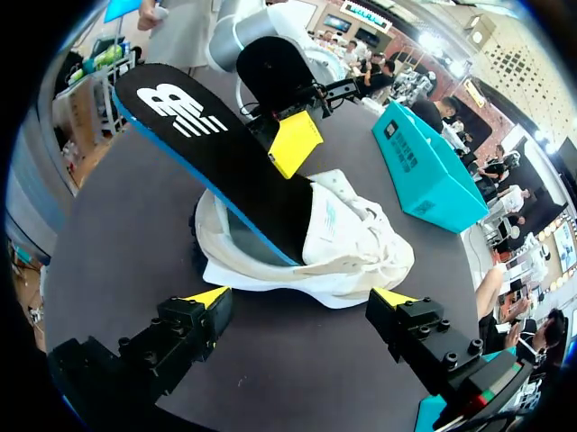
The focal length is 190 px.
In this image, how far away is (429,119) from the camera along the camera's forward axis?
49.68 inches

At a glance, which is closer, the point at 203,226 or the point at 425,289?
the point at 203,226

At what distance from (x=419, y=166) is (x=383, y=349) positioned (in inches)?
14.62

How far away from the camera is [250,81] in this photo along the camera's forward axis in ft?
0.48

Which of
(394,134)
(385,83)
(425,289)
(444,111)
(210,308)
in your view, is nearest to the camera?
(210,308)

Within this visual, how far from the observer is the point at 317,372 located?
0.17 metres

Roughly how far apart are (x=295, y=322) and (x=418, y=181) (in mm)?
368

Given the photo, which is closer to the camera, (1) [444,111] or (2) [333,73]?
(2) [333,73]

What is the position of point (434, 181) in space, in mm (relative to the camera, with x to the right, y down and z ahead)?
(268, -81, 310)

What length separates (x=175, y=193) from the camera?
0.23 meters

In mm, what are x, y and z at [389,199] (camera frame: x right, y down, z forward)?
(194, -49, 389)

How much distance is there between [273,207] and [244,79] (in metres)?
0.14

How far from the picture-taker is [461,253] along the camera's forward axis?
42.3 centimetres

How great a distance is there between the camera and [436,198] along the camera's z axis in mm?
335

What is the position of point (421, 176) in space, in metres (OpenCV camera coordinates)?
(0.259, -0.097, 0.344)

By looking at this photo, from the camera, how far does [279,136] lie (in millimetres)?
112

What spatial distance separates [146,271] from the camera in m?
0.16

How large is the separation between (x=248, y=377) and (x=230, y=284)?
0.358 ft

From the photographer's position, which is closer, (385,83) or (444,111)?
(444,111)

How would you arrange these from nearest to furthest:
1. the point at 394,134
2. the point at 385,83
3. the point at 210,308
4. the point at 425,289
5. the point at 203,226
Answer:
the point at 210,308, the point at 203,226, the point at 425,289, the point at 394,134, the point at 385,83

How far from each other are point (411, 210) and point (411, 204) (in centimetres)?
1.6

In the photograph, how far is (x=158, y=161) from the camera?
0.777ft

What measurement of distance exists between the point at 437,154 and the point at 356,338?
0.73 meters
